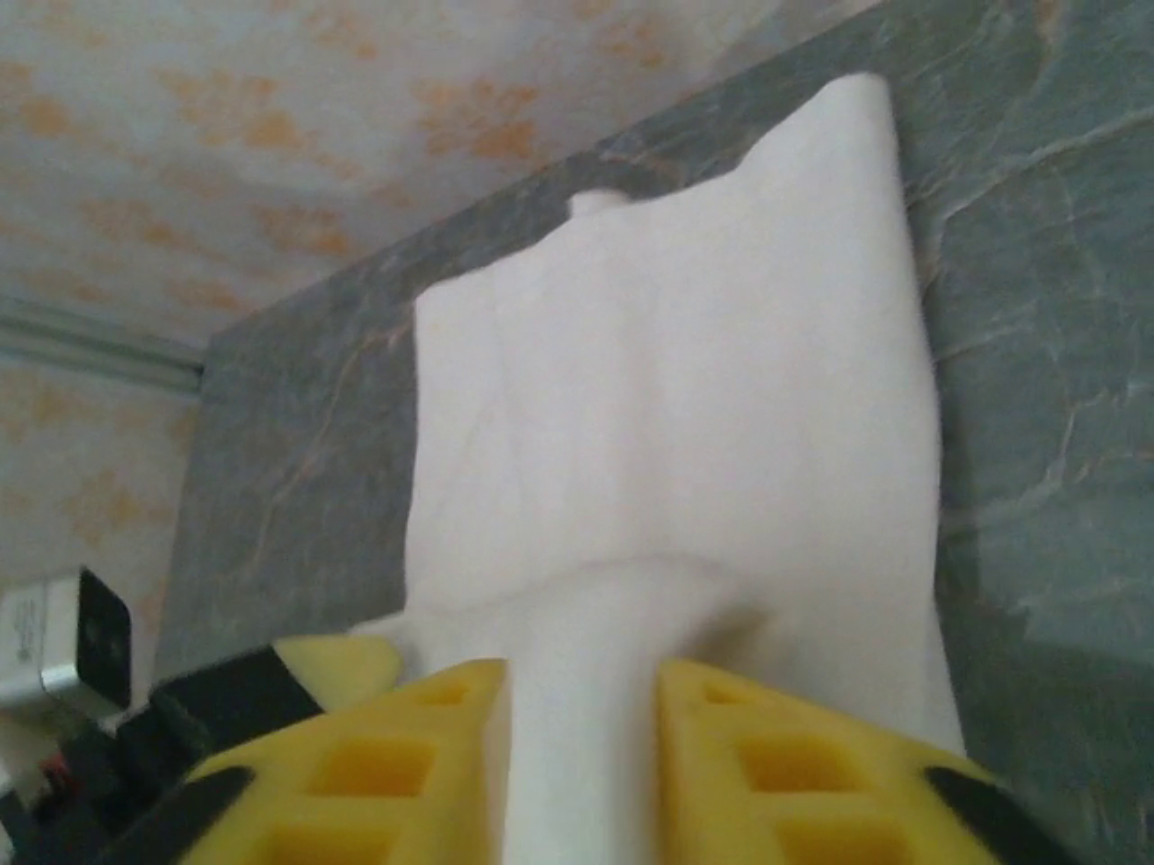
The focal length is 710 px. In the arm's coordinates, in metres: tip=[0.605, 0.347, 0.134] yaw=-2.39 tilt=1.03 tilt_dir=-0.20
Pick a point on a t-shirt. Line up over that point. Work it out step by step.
T-shirt: at (686, 399)
Spot straight below the gripper: (888, 676)
Offset right in the picture ≈ -0.049 m
Offset up in the picture ≈ 0.079 m
Picture right, in the arm's axes = (cos(yaw), sin(yaw)) = (cos(-2.39), sin(-2.39)) = (-0.731, -0.683)
Picture up, in the arm's axes = (-sin(yaw), cos(yaw)) = (0.683, -0.731)
Move = offset right × picture right + offset up × picture up = -0.049 × (-0.731, -0.683) + 0.079 × (0.683, -0.731) = (0.090, -0.024) m
Target = tip + move = (0.605, 0.347) + (0.090, -0.024) = (0.695, 0.323) m
Distance to move = √(0.090² + (-0.024)²) = 0.093 m
Lined up to begin with (within 0.02 m)? 0.093 ≥ 0.02, so no
